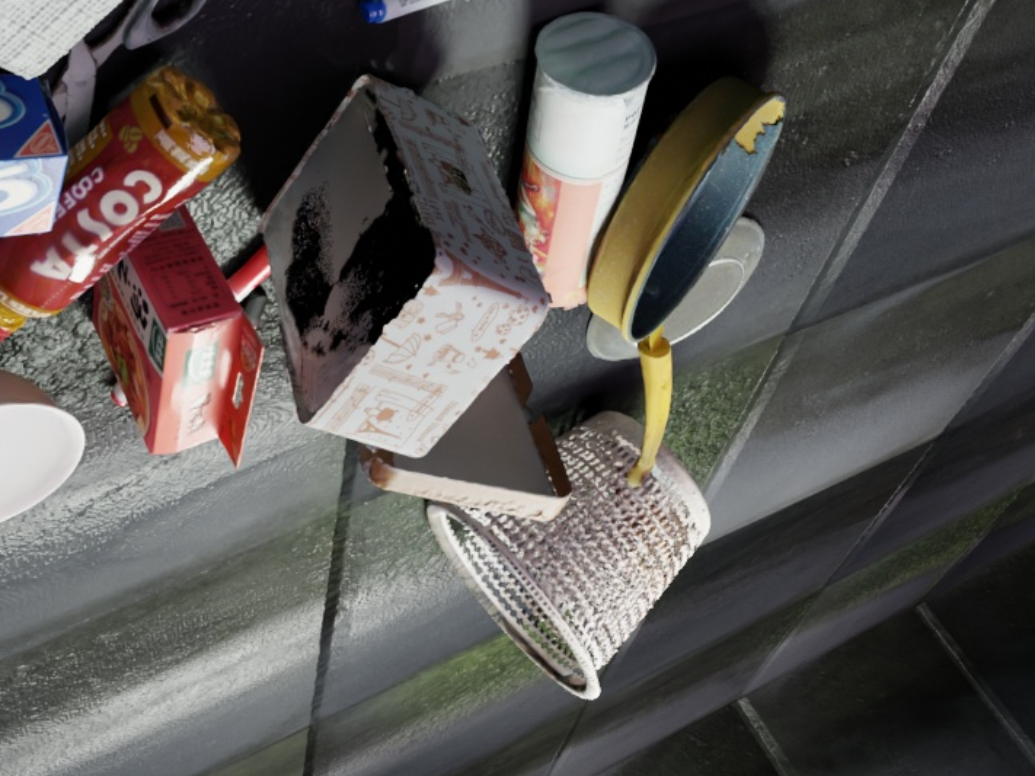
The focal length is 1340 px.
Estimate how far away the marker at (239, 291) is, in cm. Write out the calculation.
Edge pixels: (202, 238), (115, 404)
Actual span across the view ≈ 11.7 cm
Span in pixels = √((202 - 115)² + (404 - 238)²) = 187 px
Distance = focal length × actual span / span in pixels = 1340 × 11.7 / 187 = 83.8 cm
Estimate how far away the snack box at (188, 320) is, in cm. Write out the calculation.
Edge pixels: (123, 258), (240, 465)
Actual span across the view ≈ 13.0 cm
Span in pixels = √((240 - 123)² + (465 - 258)²) = 238 px
Distance = focal length × actual span / span in pixels = 1340 × 13.0 / 238 = 73.2 cm
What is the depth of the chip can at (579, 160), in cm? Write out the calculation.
Edge pixels: (629, 22), (551, 306)
Actual span across the view ≈ 19.0 cm
Span in pixels = √((629 - 551)² + (306 - 22)²) = 295 px
Distance = focal length × actual span / span in pixels = 1340 × 19.0 / 295 = 86.3 cm
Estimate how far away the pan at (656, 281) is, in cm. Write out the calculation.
Edge pixels: (775, 93), (627, 480)
Actual span across the view ≈ 30.3 cm
Span in pixels = √((775 - 627)² + (480 - 93)²) = 414 px
Distance = focal length × actual span / span in pixels = 1340 × 30.3 / 414 = 98.1 cm
